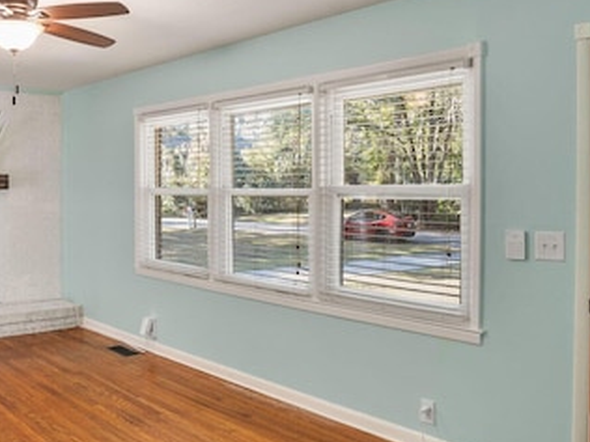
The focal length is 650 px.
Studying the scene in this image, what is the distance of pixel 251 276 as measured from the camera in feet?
15.4

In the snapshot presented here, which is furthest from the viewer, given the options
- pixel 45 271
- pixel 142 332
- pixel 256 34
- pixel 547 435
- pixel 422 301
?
pixel 45 271

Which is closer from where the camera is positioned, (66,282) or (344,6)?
(344,6)

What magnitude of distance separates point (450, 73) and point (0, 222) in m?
4.86

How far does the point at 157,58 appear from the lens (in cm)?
517

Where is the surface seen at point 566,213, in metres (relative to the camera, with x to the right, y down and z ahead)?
(1.20, -0.03, 3.06)

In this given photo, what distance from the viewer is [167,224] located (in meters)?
5.51

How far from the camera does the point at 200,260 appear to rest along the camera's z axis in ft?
16.9

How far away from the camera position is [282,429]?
12.4ft

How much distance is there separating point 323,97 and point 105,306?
333 cm

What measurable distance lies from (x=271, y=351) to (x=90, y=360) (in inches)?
69.0

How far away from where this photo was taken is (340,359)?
398 cm

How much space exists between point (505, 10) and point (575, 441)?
2025mm

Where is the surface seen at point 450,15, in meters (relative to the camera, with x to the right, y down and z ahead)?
(0.78, -1.04, 3.50)

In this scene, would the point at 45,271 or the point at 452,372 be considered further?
the point at 45,271

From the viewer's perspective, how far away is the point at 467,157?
344 cm

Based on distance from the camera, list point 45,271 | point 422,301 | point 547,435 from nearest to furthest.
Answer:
point 547,435 < point 422,301 < point 45,271

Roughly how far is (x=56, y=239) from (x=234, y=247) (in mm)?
2879

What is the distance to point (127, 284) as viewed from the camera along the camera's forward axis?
5.86m

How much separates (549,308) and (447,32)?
148cm

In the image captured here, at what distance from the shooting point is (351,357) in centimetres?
392

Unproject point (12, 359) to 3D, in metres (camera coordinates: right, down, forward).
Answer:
(-2.39, 1.16, 5.20)

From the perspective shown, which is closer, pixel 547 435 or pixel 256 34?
pixel 547 435
